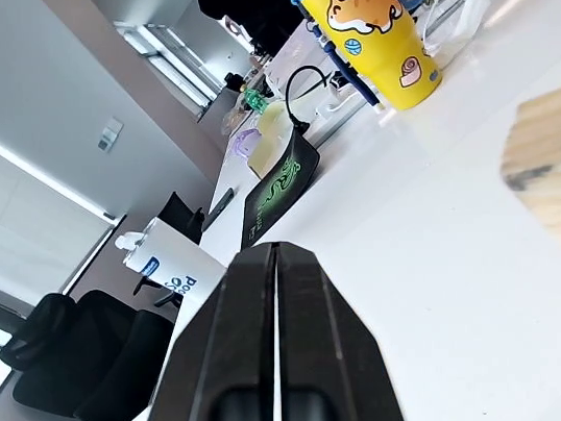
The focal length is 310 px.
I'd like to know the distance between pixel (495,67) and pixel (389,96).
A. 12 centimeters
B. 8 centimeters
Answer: A
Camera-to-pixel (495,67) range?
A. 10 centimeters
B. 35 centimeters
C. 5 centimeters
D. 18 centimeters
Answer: B
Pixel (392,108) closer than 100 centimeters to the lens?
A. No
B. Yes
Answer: B
